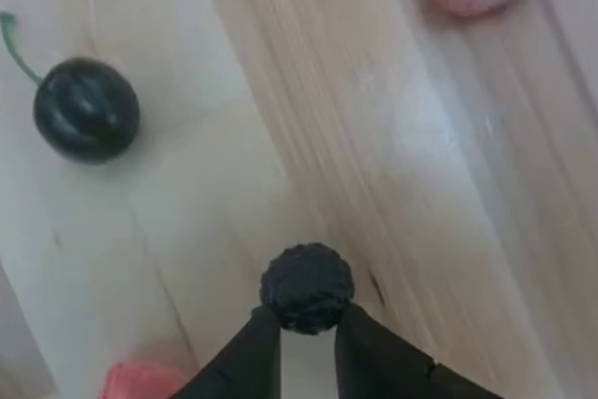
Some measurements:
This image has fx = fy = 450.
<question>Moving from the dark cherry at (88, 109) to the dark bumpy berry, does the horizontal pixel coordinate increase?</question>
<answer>yes</answer>
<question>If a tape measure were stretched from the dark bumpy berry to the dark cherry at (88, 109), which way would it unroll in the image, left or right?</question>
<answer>left</answer>
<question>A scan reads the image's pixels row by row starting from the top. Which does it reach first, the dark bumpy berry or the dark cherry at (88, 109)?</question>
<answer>the dark cherry</answer>
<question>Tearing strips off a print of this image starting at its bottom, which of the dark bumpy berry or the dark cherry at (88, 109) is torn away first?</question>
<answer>the dark bumpy berry</answer>
